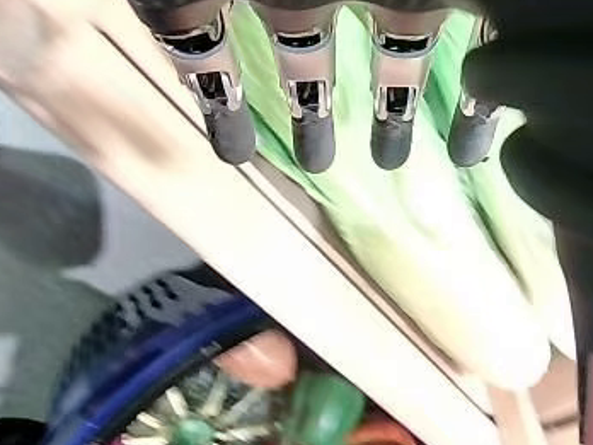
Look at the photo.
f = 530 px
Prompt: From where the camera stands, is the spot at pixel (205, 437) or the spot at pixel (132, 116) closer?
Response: spot at pixel (132, 116)

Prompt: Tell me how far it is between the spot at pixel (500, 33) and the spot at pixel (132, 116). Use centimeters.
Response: 16.7

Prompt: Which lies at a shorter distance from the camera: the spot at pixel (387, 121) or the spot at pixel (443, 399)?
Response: spot at pixel (387, 121)

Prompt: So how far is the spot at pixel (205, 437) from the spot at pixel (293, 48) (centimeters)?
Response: 45.4

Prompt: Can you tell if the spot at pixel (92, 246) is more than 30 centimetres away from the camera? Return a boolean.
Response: true

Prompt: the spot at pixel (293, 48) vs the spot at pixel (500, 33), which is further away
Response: spot at pixel (293, 48)

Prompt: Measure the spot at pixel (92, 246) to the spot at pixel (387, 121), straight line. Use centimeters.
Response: 55.0

